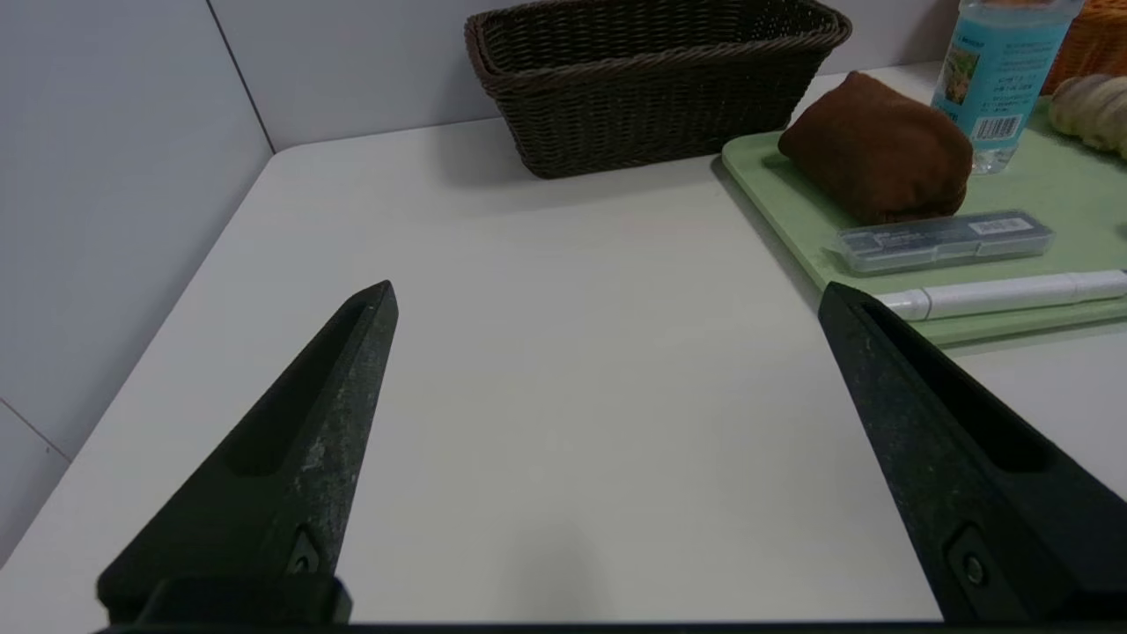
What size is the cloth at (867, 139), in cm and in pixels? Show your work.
Actual size ≈ 12.4 cm
Opposite edges: (821, 99), (954, 213)
Size in pixels = √((954 − 821)² + (213 − 99)²) = 175 px
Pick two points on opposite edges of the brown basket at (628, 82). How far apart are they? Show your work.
Actual size ≈ 25.8 cm
Opposite edges: (492, 97), (834, 46)
Size in pixels = √((834 − 492)² + (97 − 46)²) = 346 px
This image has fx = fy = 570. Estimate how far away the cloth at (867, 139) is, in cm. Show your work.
Depth = focal length × actual size / size in pixels = 570 × 12.4 / 175 = 40.4 cm
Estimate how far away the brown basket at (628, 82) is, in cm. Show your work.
Depth = focal length × actual size / size in pixels = 570 × 25.8 / 346 = 42.5 cm
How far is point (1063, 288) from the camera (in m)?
0.306
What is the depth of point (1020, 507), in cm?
6.7
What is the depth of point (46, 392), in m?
0.307
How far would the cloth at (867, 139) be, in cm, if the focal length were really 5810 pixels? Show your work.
Depth = focal length × actual size / size in pixels = 5810 × 12.4 / 175 = 411.7 cm
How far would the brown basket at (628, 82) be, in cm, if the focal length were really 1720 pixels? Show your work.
Depth = focal length × actual size / size in pixels = 1720 × 25.8 / 346 = 128.3 cm
